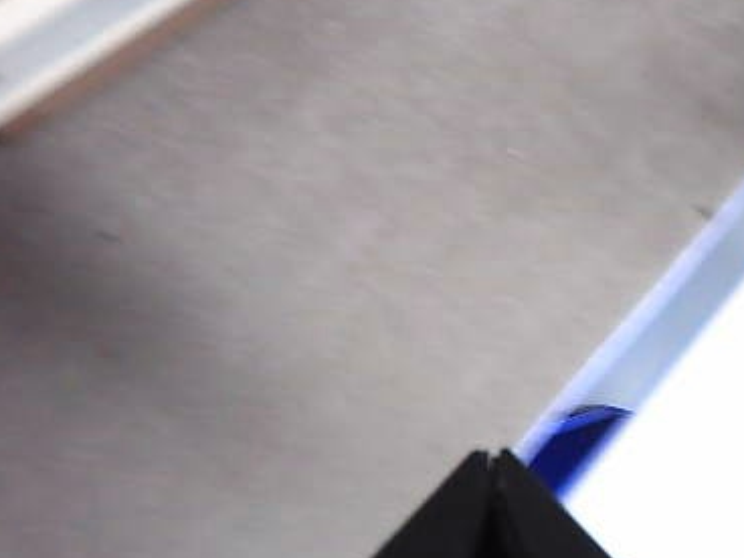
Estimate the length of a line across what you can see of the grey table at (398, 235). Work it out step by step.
Actual size ≈ 23.4 cm
Edges: (219, 15), (541, 410)
Apparent size = √((541 - 219)² + (410 - 15)²) = 510 px
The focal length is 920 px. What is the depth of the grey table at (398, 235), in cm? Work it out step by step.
Depth = focal length · actual size / apparent size = 920 · 23.4 / 510 = 42.2 cm
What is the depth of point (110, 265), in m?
0.378
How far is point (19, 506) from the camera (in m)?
0.343
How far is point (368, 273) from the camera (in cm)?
40.3
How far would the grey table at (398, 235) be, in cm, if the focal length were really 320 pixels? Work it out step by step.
Depth = focal length · actual size / apparent size = 320 · 23.4 / 510 = 14.7 cm
